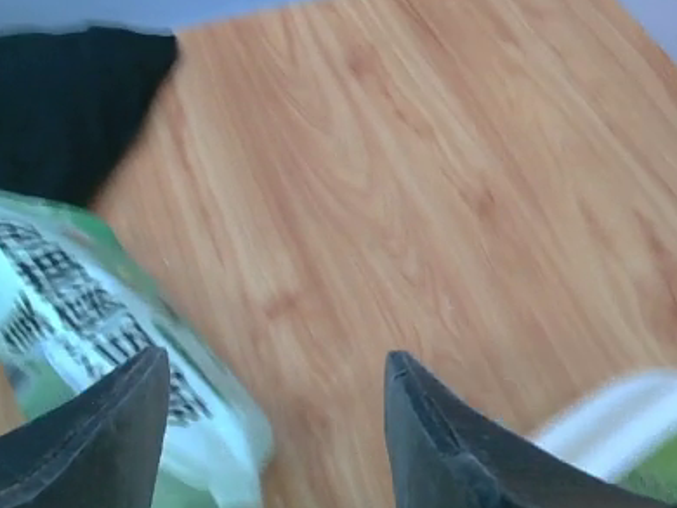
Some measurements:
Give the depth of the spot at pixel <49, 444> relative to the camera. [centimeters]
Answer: It's 8.8 centimetres away.
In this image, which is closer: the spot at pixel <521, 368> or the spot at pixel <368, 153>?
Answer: The nearer one is the spot at pixel <521, 368>.
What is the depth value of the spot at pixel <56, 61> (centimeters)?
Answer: It's about 55.4 centimetres away.
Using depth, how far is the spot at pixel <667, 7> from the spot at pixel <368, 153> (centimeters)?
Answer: They're about 31.7 centimetres apart.
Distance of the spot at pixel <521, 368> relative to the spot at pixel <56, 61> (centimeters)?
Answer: Roughly 44.1 centimetres in a straight line.
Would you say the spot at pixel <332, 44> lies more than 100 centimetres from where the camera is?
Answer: no
